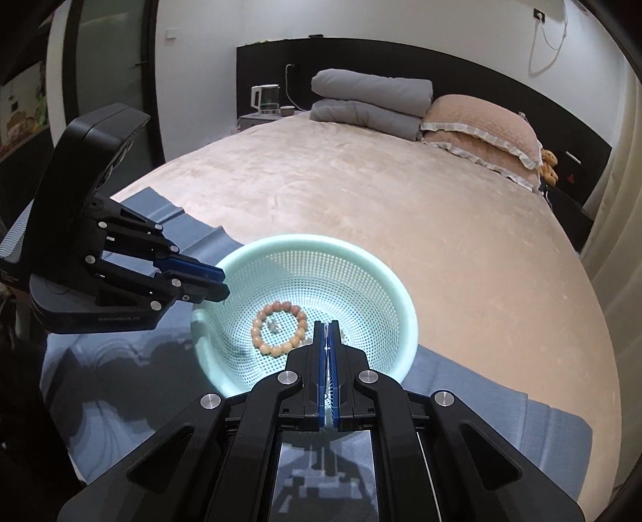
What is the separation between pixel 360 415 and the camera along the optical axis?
0.07 meters

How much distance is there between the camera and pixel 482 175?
32.51 inches

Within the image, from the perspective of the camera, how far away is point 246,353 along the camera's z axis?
0.25 meters

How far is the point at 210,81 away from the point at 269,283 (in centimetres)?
210.5

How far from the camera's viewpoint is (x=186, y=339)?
0.26m

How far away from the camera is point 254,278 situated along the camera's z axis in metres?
0.28

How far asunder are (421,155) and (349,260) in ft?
2.62

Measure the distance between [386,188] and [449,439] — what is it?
23.16 inches

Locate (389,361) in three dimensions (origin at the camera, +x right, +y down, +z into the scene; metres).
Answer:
(0.061, 0.084, 0.202)

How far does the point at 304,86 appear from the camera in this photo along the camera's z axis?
147.3cm

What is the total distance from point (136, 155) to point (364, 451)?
1.98 metres

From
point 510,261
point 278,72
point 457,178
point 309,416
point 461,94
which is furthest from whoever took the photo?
point 278,72

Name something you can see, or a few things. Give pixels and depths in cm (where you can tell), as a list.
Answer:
- kettle [265,98]: 140.9 cm
- peach bead bracelet [261,321]
- mint-green mesh basket [405,309]

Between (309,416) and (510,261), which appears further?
(510,261)

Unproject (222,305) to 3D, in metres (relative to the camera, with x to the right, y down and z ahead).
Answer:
(-0.102, 0.040, 0.239)

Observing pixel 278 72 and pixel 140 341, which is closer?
pixel 140 341

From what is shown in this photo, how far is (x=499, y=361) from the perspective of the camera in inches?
9.98

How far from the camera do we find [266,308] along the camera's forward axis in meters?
0.29
